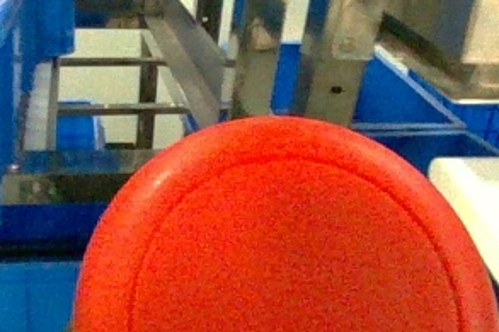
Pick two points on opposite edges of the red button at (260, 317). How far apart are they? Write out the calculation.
Physical size ~ 4.0 cm
Endpoints: (75, 317), (496, 317)
Size in the image = 496 - 75 = 421 px
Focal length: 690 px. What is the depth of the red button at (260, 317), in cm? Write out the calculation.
Depth = focal length * physical size / size in the image = 690 * 4.0 / 421 = 6.6 cm
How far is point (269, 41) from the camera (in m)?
0.601
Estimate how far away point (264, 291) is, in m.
0.064
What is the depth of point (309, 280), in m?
0.064
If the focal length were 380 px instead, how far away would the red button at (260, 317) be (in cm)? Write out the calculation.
Depth = focal length * physical size / size in the image = 380 * 4.0 / 421 = 3.6 cm
